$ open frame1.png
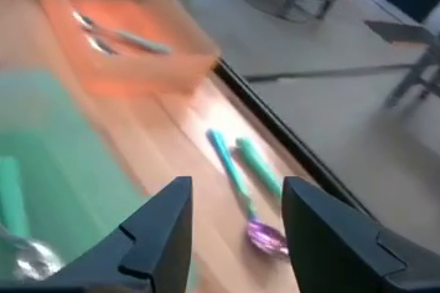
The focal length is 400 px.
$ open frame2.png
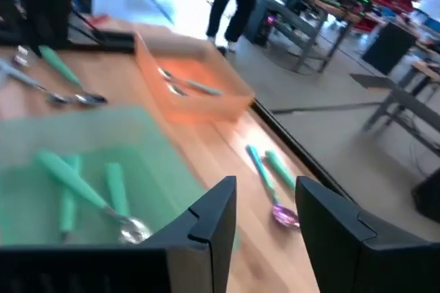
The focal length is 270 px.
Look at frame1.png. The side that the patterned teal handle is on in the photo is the left.
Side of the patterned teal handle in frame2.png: left.
